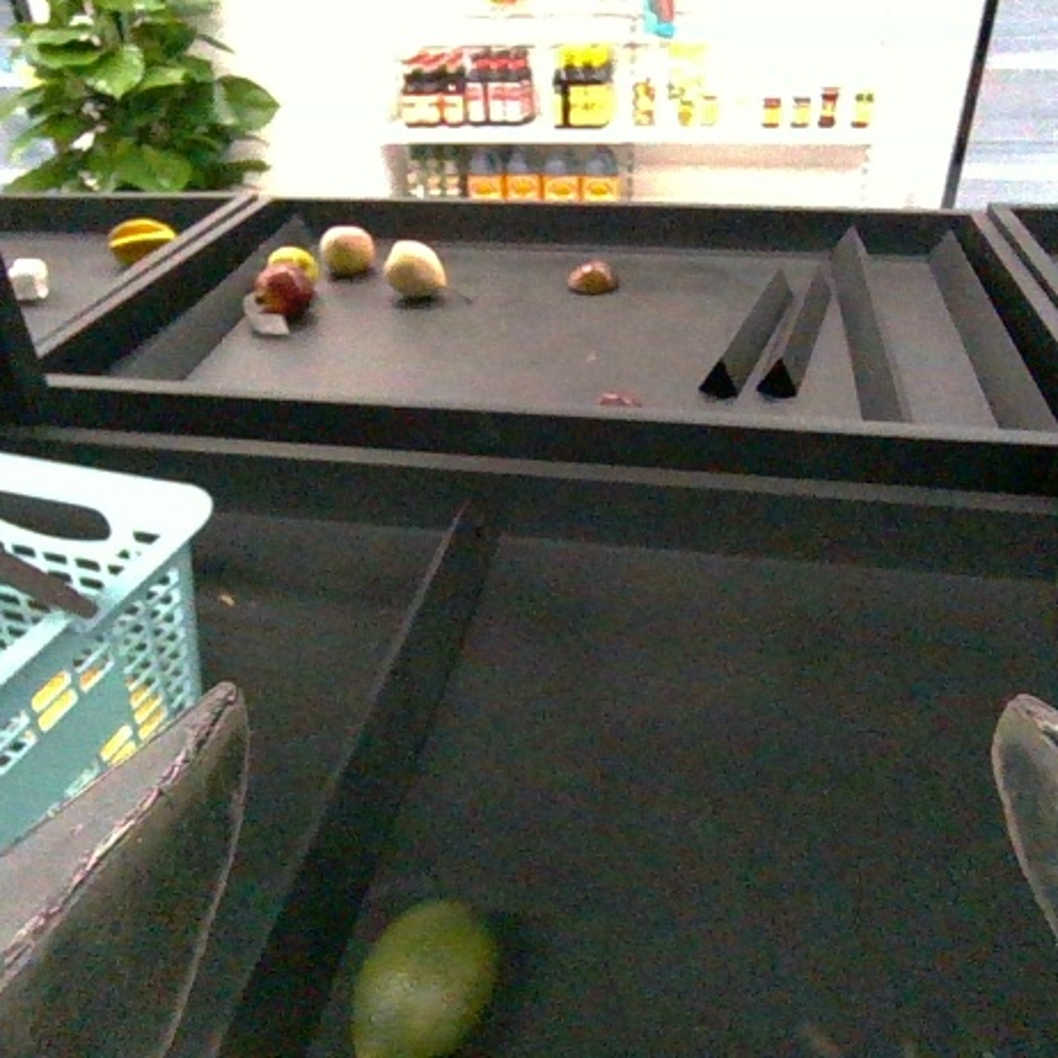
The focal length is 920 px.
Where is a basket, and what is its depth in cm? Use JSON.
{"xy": [12, 697], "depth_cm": 43.2}
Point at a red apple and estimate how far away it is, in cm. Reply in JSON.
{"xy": [282, 289], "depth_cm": 130.3}
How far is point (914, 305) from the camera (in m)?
1.277
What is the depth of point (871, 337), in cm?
111.9
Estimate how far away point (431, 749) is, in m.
0.633
